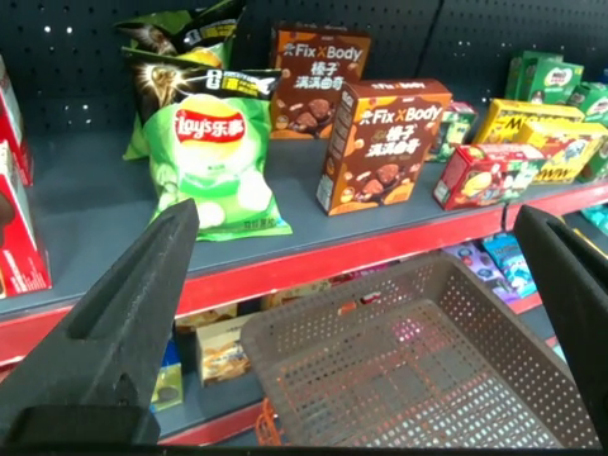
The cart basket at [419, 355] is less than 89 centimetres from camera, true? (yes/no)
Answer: yes
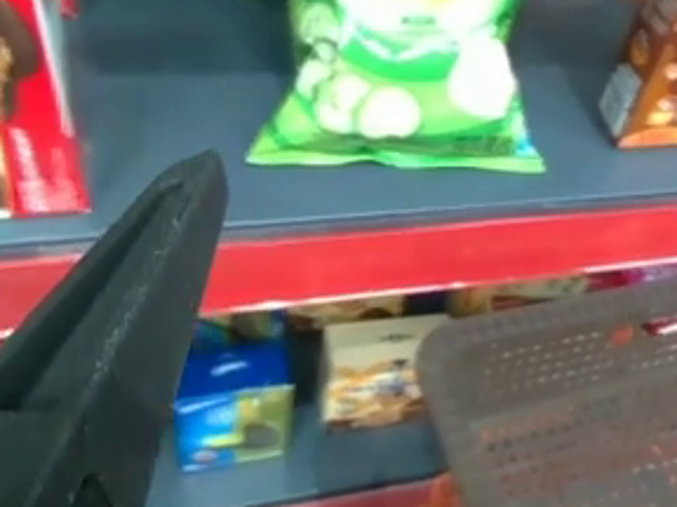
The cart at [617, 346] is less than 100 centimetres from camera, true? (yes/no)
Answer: yes
